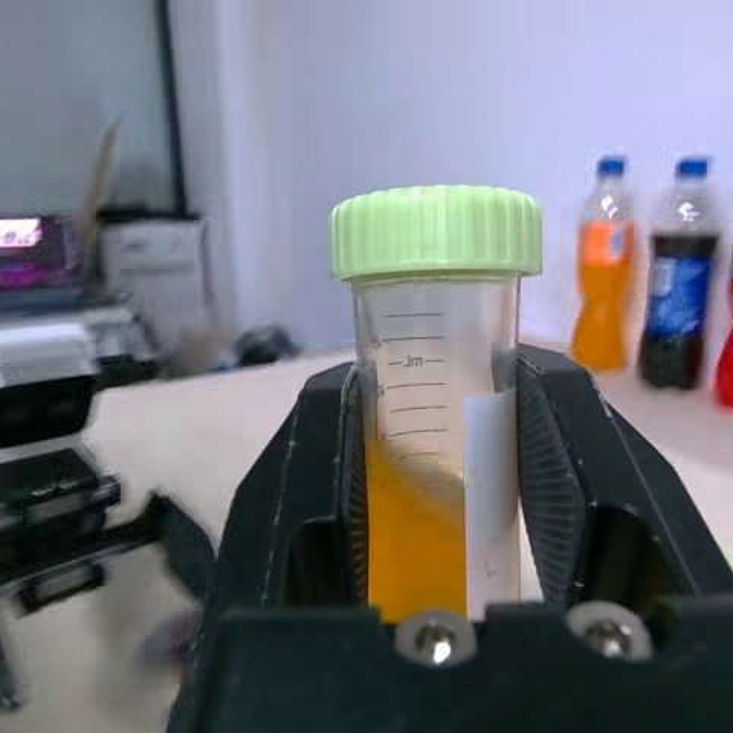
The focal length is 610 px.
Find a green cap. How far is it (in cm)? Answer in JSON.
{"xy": [422, 228], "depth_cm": 8.2}
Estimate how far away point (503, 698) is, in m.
0.049
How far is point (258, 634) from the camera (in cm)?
5.6
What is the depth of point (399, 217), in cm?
8.2
